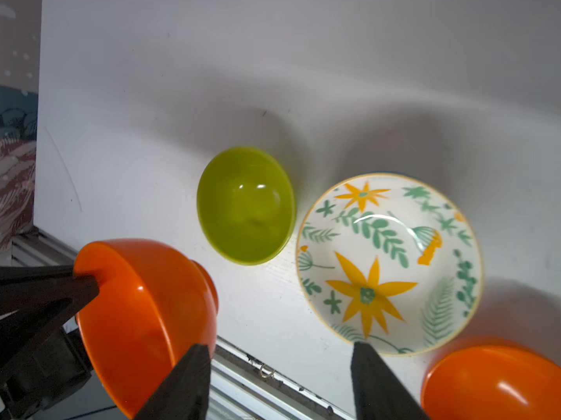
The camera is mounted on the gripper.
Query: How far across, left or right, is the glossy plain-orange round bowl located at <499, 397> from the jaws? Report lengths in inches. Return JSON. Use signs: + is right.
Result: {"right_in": 7.6}
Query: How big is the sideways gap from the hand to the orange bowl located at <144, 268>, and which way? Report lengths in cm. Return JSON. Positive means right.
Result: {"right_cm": -7.3}
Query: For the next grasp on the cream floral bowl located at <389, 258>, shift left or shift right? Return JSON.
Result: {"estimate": "right"}
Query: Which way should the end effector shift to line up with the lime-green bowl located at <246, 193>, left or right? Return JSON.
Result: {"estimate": "left"}
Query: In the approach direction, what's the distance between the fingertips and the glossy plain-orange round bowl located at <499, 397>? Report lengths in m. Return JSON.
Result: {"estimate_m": 0.077}
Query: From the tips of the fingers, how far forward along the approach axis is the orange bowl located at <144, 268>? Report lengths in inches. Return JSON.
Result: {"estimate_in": 2.0}
